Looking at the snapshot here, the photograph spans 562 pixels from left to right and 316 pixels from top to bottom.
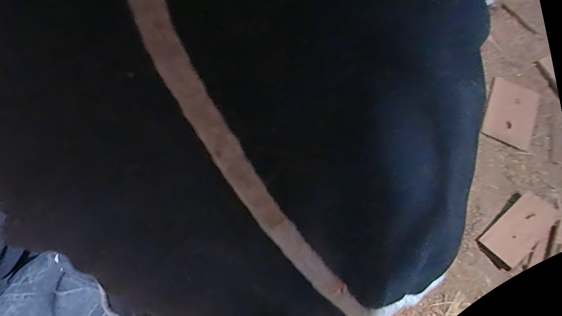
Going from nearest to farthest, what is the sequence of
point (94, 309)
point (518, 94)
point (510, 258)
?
point (94, 309) → point (510, 258) → point (518, 94)

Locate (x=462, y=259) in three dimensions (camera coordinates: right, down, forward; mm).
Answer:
(259, 145, 474)

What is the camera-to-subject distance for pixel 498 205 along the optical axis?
19.80 inches

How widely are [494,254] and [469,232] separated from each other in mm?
40

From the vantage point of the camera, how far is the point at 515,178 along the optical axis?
532 millimetres

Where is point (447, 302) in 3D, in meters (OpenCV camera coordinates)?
(0.228, 0.198, 0.455)

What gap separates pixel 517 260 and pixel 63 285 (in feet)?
1.80

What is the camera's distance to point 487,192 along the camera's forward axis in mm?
519

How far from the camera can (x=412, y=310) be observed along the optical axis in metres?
0.45

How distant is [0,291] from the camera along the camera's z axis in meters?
0.32

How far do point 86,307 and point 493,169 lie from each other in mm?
585

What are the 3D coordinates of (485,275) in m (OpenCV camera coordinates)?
(0.284, 0.163, 0.460)

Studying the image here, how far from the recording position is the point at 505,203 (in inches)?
19.82

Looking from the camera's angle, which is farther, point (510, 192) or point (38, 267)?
point (510, 192)

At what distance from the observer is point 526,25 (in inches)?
24.00

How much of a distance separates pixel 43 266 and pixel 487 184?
0.60m

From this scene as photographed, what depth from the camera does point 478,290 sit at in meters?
0.46

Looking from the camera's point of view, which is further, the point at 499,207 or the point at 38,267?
the point at 499,207

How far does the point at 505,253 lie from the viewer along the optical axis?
1.492ft

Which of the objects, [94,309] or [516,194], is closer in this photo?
[94,309]

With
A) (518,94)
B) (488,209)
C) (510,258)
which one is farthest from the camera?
(518,94)

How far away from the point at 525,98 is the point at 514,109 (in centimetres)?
2.9

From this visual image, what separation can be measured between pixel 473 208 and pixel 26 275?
0.57 m
